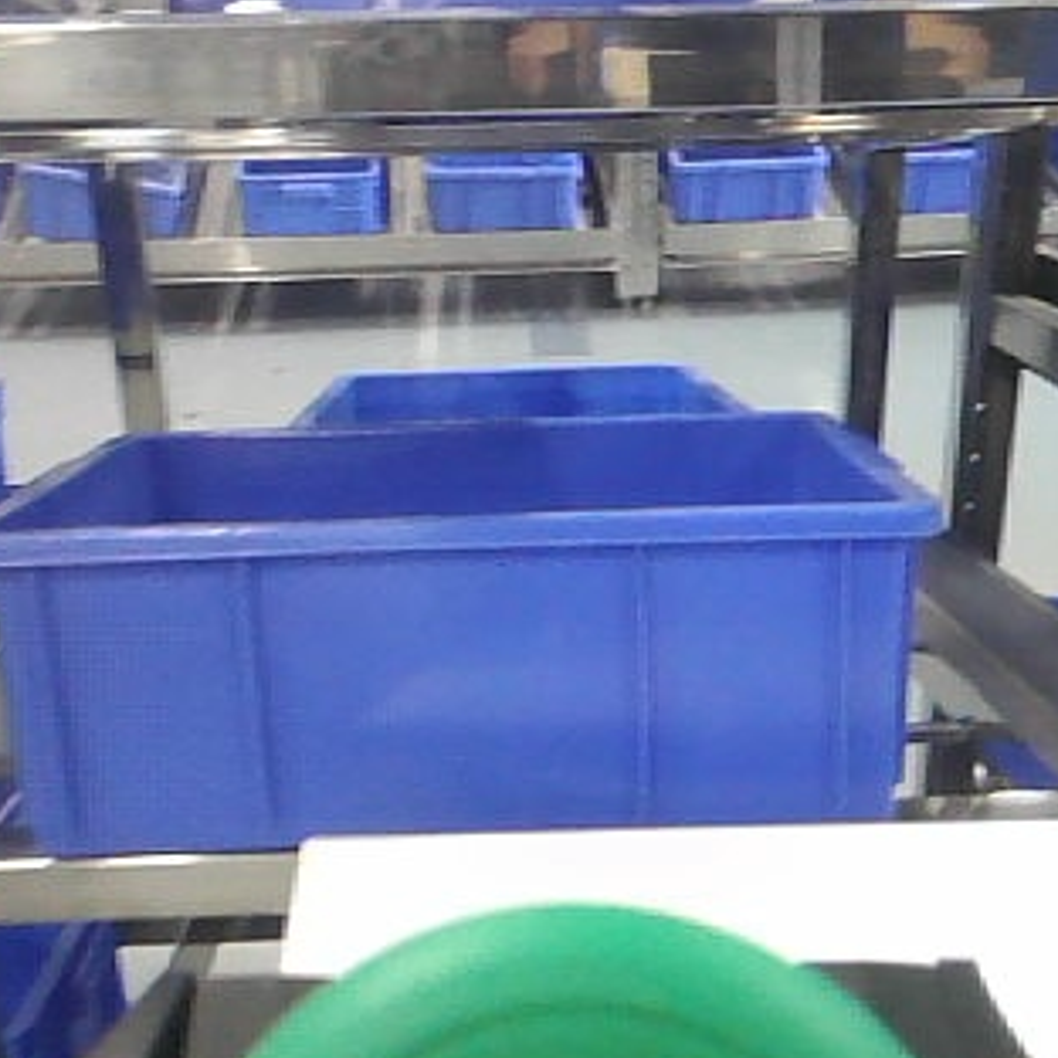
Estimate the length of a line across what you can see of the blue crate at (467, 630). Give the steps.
Real size ≈ 43.5 cm
Opposite edges: (2, 649), (906, 614)
Size in the image = √((906 - 2)² + (649 - 614)²) = 905 px
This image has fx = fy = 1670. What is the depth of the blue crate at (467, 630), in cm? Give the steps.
Depth = focal length × real size / size in the image = 1670 × 43.5 / 905 = 80.3 cm
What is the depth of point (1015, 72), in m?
0.692
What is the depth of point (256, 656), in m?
0.803
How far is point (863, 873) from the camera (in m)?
0.737
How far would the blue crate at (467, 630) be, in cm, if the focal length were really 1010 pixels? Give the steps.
Depth = focal length × real size / size in the image = 1010 × 43.5 / 905 = 48.5 cm
